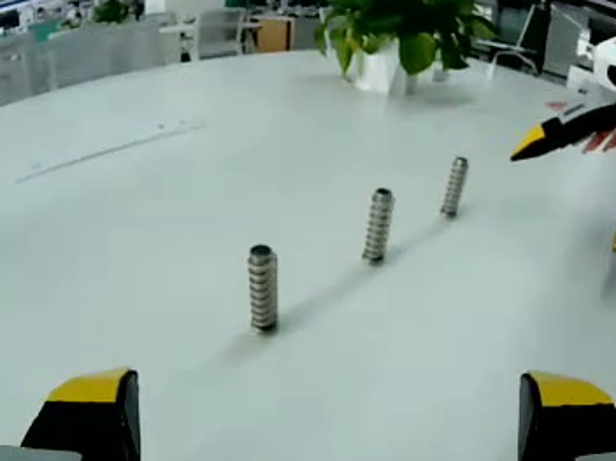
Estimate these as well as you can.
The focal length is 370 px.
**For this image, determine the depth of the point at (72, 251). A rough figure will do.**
Depth: 10 in.

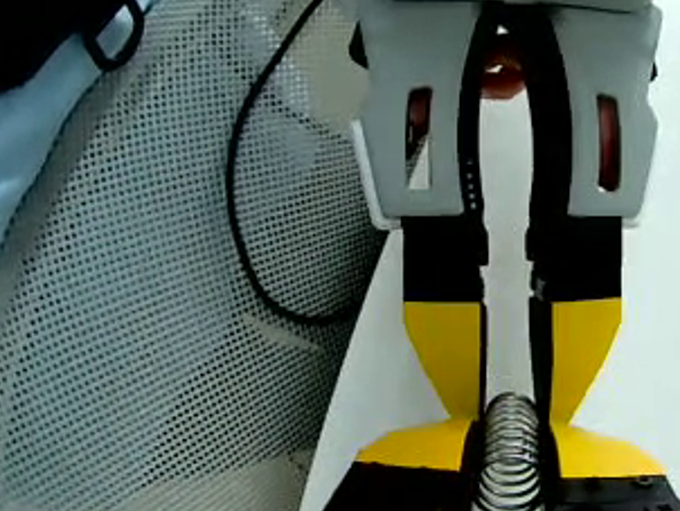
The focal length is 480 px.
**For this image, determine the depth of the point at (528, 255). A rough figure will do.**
Depth: 5 in.

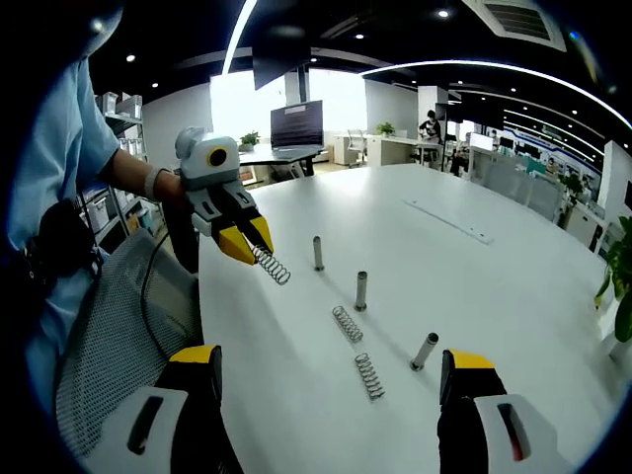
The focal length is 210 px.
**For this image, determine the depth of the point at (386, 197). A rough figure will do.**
Depth: 25 in.

